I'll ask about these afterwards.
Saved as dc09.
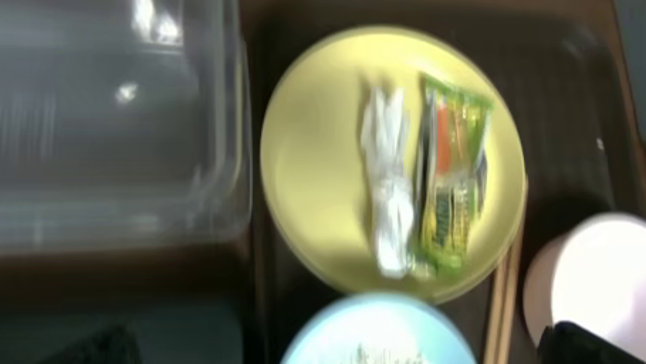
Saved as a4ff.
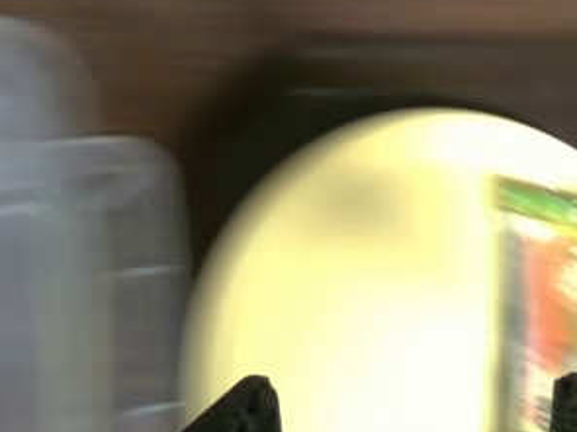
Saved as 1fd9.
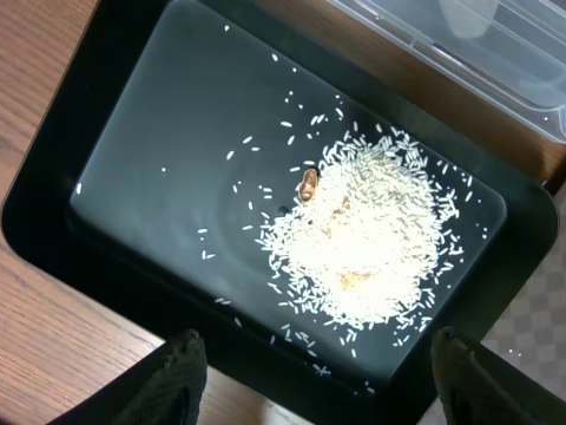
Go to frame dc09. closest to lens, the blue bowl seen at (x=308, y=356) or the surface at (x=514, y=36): blue bowl seen at (x=308, y=356)
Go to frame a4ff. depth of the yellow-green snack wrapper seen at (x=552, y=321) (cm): 23
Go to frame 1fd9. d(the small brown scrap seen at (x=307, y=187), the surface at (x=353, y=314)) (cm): 9
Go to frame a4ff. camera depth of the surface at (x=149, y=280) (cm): 23
